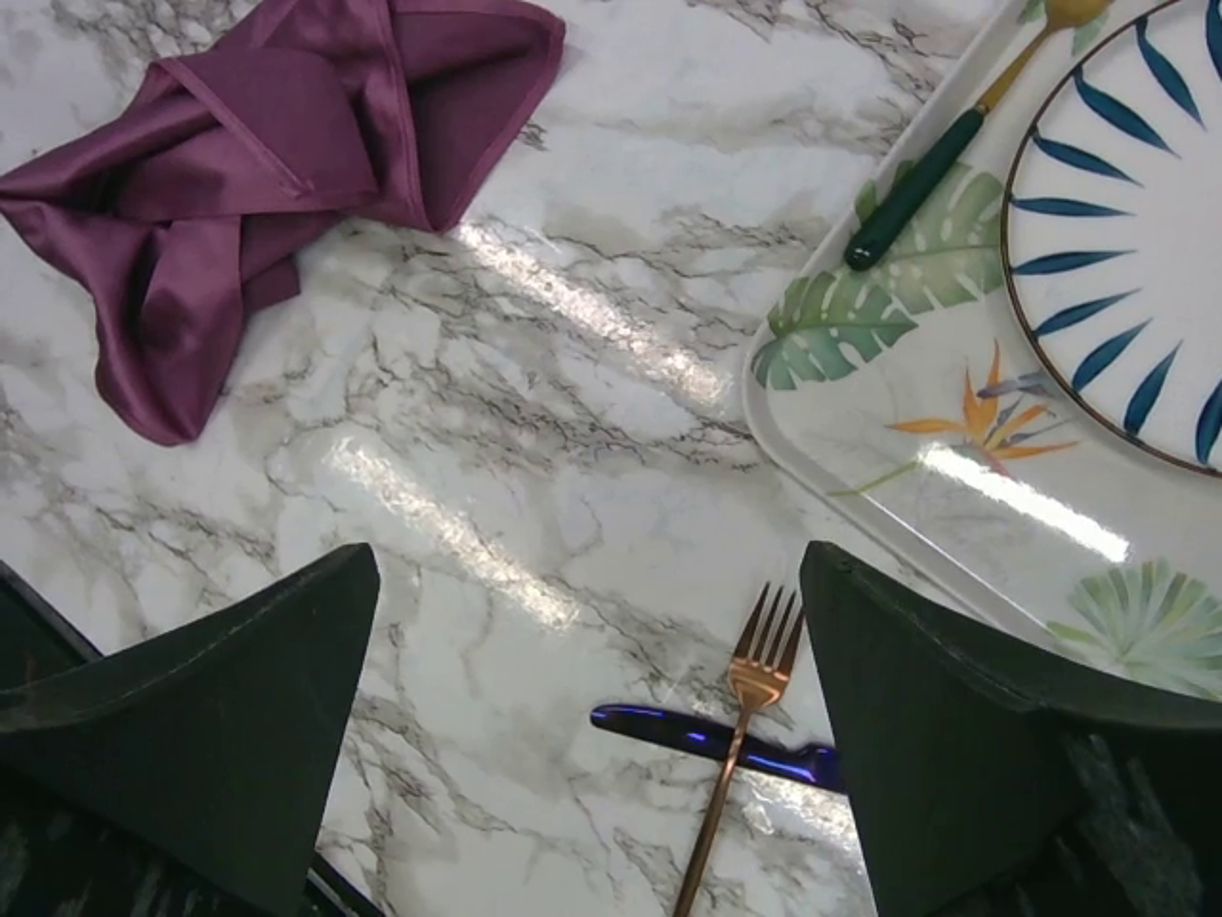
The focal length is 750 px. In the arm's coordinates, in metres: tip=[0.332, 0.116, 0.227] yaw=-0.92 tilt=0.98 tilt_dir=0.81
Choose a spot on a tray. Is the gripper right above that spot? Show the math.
Tray: pixel (860, 363)
Where the gripper would land: (709, 542)
Error right in the image: about 0.071 m
Error up in the image: about 0.079 m
Image right, in the arm's axes = (cos(yaw), sin(yaw)) = (cos(-0.92), sin(-0.92)) = (0.606, -0.796)
Image up, in the arm's axes = (-sin(yaw), cos(yaw)) = (0.796, 0.606)
Move = error right * image right + error up * image up = 0.071 * (0.606, -0.796) + 0.079 * (0.796, 0.606) = (0.106, -0.009) m
Target = tip + move = (0.332, 0.116) + (0.106, -0.009) = (0.438, 0.107) m
Length of the move = sqrt(0.106^2 + (-0.009)^2) = 0.106 m
Lined up (within 0.02 m)? 0.106 >= 0.02, so no
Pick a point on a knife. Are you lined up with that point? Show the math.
Knife: pixel (659, 725)
Where the gripper would land: (709, 542)
Error right in the image: about -0.025 m
Error up in the image: about -0.085 m
Image right, in the arm's axes = (cos(yaw), sin(yaw)) = (cos(-0.92), sin(-0.92)) = (0.606, -0.796)
Image up, in the arm's axes = (-sin(yaw), cos(yaw)) = (0.796, 0.606)
Move = error right * image right + error up * image up = -0.025 * (0.606, -0.796) + (-0.085) * (0.796, 0.606) = (-0.083, -0.032) m
Target = tip + move = (0.332, 0.116) + (-0.083, -0.032) = (0.249, 0.084) m
Length of the move = sqrt((-0.083)^2 + (-0.032)^2) = 0.089 m
Lined up (within 0.02 m)? 0.089 >= 0.02, so no
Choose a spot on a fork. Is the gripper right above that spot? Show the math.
Fork: pixel (758, 660)
Where the gripper would land: (709, 542)
Error right in the image: about 0.022 m
Error up in the image: about -0.054 m
Image right, in the arm's axes = (cos(yaw), sin(yaw)) = (cos(-0.92), sin(-0.92)) = (0.606, -0.796)
Image up, in the arm's axes = (-sin(yaw), cos(yaw)) = (0.796, 0.606)
Move = error right * image right + error up * image up = 0.022 * (0.606, -0.796) + (-0.054) * (0.796, 0.606) = (-0.030, -0.050) m
Target = tip + move = (0.332, 0.116) + (-0.030, -0.050) = (0.302, 0.066) m
Length of the move = sqrt((-0.030)^2 + (-0.050)^2) = 0.058 m
Lined up (within 0.02 m)? 0.058 >= 0.02, so no
